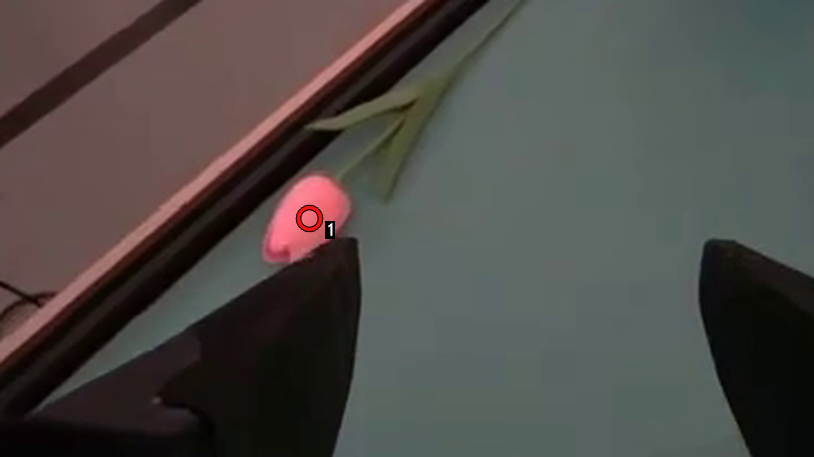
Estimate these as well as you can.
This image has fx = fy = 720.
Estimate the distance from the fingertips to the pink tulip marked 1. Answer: 10.5 inches
